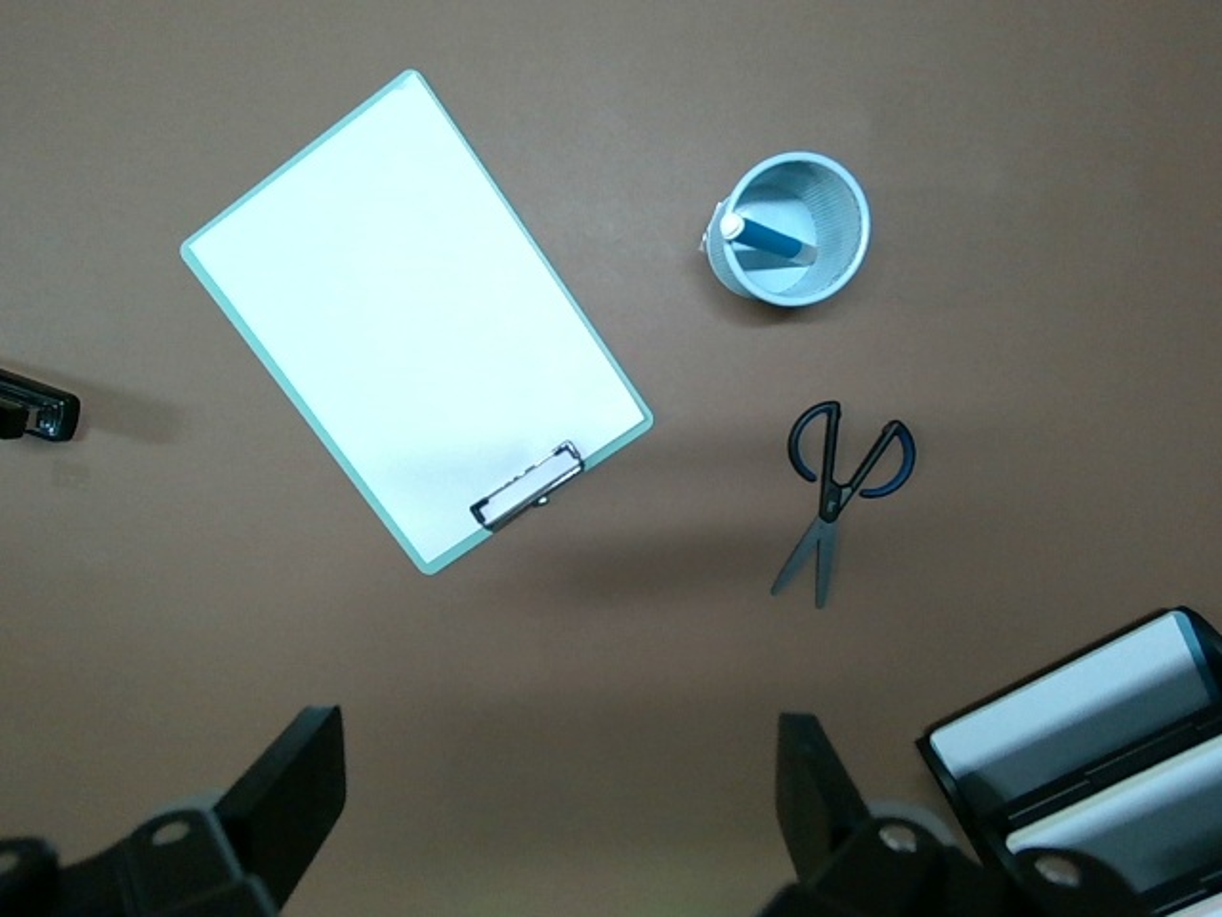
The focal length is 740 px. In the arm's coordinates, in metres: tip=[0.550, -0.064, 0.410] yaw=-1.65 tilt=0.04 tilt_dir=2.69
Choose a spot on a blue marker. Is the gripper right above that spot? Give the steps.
Blue marker: pixel (774, 237)
Going straight down, the gripper lands at: (604, 456)
Error right in the image ≈ 0.110 m
Error up in the image ≈ 0.151 m
Image right, in the arm's axes = (cos(yaw), sin(yaw)) = (cos(-1.65), sin(-1.65)) = (-0.079, -0.997)
Image up, in the arm's axes = (-sin(yaw), cos(yaw)) = (0.997, -0.079)
Move = error right × image right + error up × image up = 0.110 × (-0.079, -0.997) + 0.151 × (0.997, -0.079) = (0.142, -0.122) m
New position = tip + move = (0.550, -0.064) + (0.142, -0.122) = (0.692, -0.186) m
Distance to move = √(0.142² + (-0.122)²) = 0.187 m
Lined up (within 0.02 m)? 0.187 ≥ 0.02, so no
